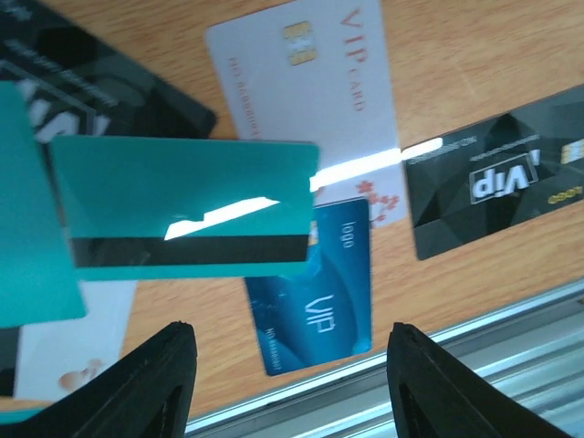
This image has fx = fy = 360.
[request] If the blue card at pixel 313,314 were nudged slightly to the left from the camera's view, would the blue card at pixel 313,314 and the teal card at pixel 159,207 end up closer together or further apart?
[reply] Closer together
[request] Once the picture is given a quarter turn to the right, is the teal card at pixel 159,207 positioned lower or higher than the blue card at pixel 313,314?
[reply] Higher
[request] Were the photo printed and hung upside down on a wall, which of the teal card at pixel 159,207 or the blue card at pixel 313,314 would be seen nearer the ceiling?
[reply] The blue card
